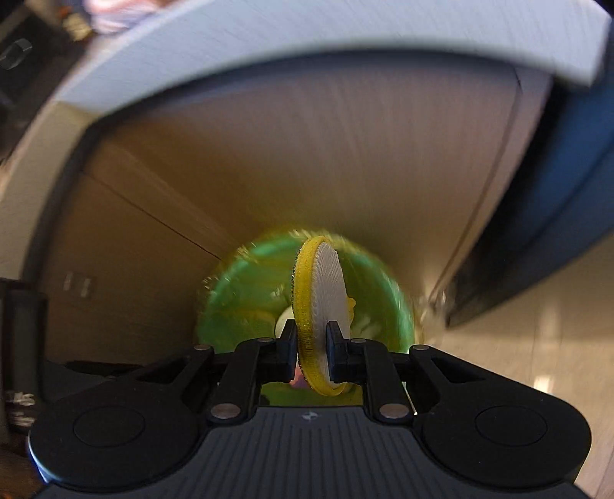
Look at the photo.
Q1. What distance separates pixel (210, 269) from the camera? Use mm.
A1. 471

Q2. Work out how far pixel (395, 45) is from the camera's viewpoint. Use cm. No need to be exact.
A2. 11

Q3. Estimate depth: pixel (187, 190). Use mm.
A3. 355

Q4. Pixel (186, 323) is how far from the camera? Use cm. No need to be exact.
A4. 43

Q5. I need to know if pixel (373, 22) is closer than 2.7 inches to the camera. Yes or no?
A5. No.

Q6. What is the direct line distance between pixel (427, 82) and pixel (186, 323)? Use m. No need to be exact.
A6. 0.45

